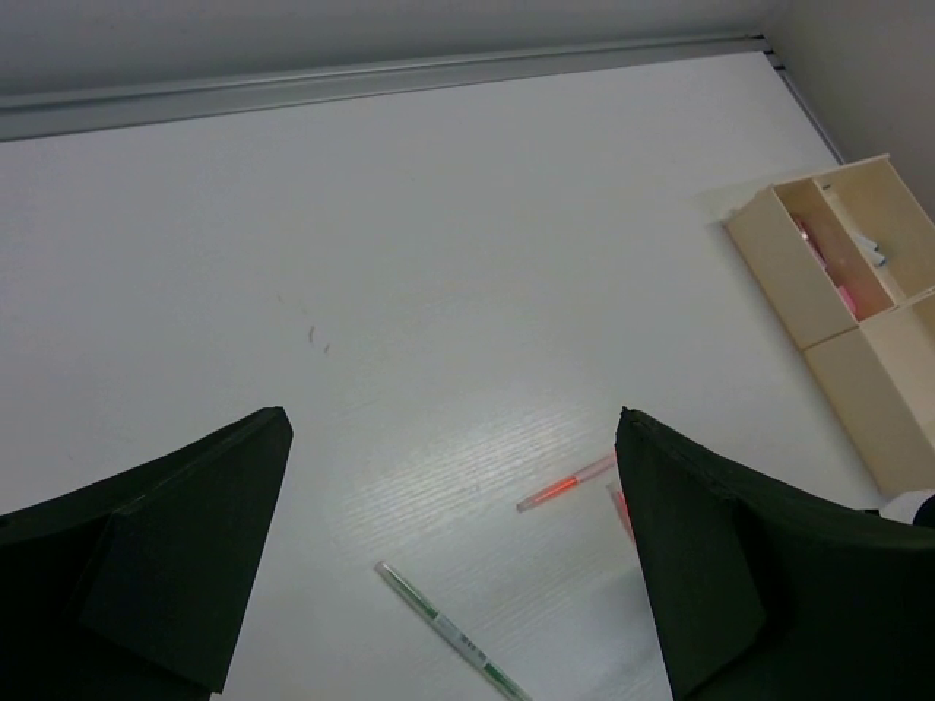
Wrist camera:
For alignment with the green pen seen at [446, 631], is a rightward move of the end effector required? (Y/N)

N

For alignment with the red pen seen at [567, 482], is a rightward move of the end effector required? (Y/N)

Y

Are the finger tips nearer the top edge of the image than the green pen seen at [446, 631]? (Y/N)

Y

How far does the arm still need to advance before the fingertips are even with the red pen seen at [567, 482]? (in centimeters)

13.8 cm

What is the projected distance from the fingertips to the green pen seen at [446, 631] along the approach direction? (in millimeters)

25 mm

